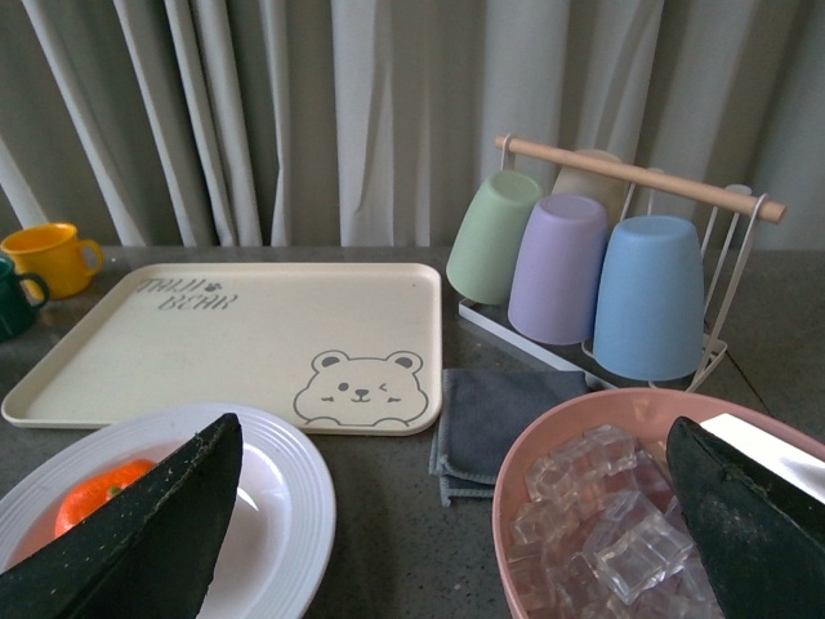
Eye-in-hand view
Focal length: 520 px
the pink bowl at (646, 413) horizontal offset from tool tip ... right by 5.1 inches
TCP approach offset of the pink bowl ... 6.3 inches
